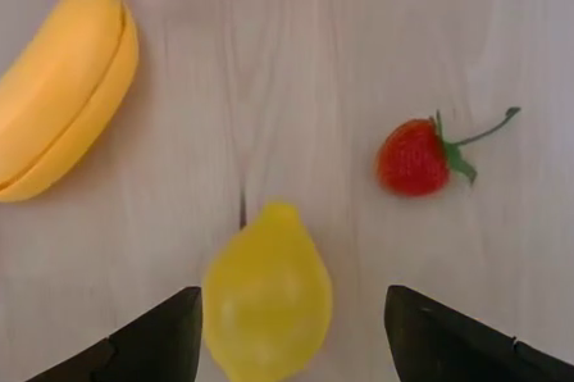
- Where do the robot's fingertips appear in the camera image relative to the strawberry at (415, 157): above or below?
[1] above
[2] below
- 2
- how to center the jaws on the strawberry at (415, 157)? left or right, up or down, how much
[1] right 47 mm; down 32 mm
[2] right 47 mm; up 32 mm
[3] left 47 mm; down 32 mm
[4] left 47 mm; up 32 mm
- 2
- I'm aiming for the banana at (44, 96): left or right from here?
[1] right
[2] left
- 2
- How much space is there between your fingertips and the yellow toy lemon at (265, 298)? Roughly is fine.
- 10 mm.
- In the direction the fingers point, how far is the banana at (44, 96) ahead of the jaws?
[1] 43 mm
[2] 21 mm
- 1
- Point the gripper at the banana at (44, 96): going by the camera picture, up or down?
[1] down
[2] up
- 2
